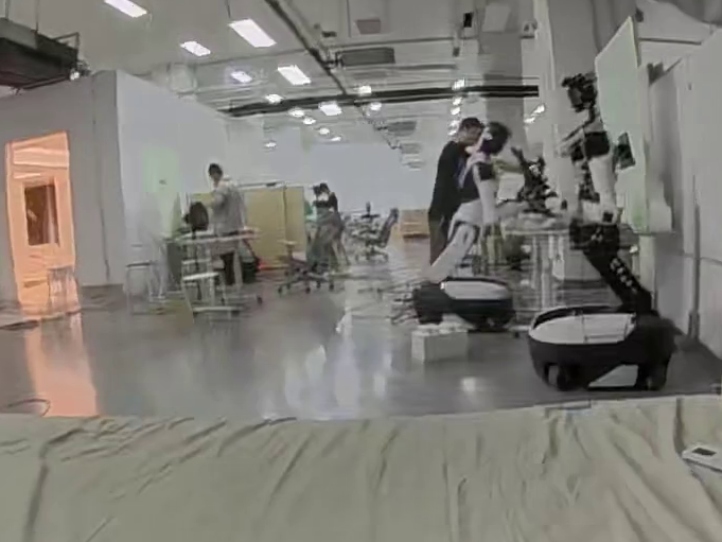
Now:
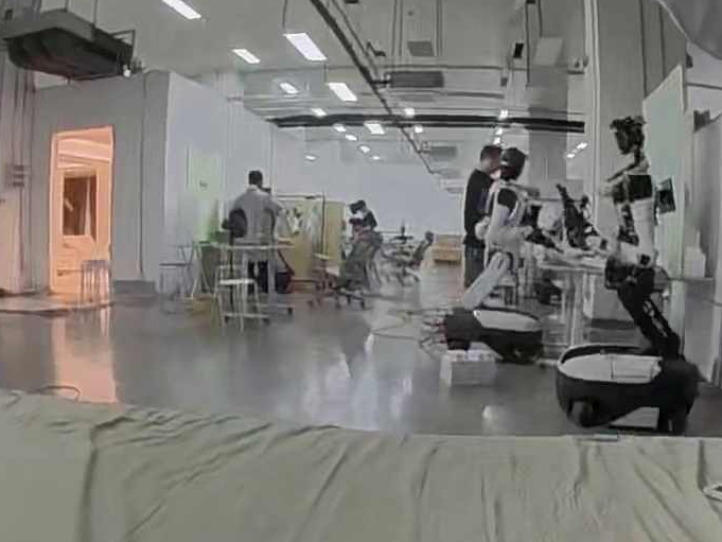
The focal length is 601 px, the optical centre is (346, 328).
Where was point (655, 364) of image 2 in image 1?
[628, 321]
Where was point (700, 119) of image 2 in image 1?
[654, 72]
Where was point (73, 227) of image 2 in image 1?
[38, 236]
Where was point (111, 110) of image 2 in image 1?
[63, 116]
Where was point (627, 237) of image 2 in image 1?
[587, 195]
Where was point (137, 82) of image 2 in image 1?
[86, 84]
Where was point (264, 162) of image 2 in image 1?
[222, 154]
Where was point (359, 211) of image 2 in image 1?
[322, 194]
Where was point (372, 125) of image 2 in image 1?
[328, 107]
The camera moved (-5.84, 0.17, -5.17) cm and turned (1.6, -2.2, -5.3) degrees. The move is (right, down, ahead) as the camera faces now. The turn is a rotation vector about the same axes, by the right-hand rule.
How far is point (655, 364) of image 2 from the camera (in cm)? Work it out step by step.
Match in image 1: (628, 321)
Lens distortion: too large to triangulate
Estimated depth ≈ 267.6 cm
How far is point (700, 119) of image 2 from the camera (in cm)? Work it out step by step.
Match in image 1: (654, 72)
Lens distortion: too large to triangulate
Estimated depth ≈ 379.4 cm
